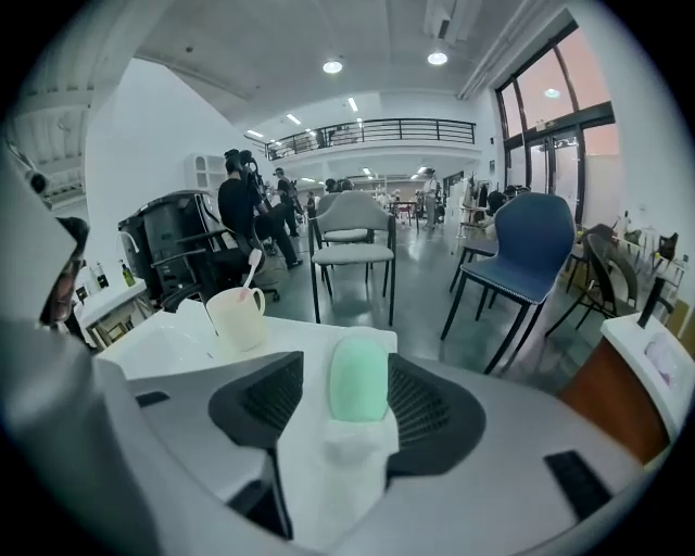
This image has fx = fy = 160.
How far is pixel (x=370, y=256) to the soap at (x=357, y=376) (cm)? About 68.1 centimeters apart.
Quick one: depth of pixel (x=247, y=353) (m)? It's 0.250 meters away.
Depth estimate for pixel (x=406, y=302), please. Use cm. Maybe 116.6 centimeters.
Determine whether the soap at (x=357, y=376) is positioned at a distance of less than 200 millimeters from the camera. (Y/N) Y
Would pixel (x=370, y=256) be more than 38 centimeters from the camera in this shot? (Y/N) Y
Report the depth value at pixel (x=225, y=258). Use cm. Maybe 91.9 centimeters.
